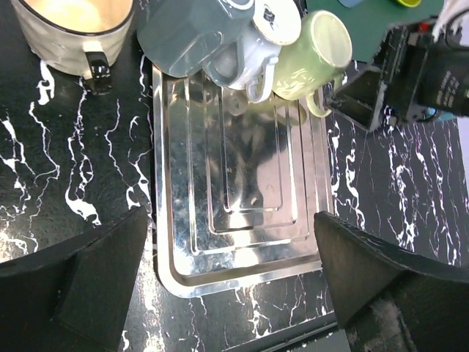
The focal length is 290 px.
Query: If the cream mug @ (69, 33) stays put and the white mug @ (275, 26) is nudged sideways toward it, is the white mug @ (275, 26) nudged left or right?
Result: Left
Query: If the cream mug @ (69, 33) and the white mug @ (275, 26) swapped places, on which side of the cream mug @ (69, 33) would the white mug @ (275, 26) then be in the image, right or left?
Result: Left
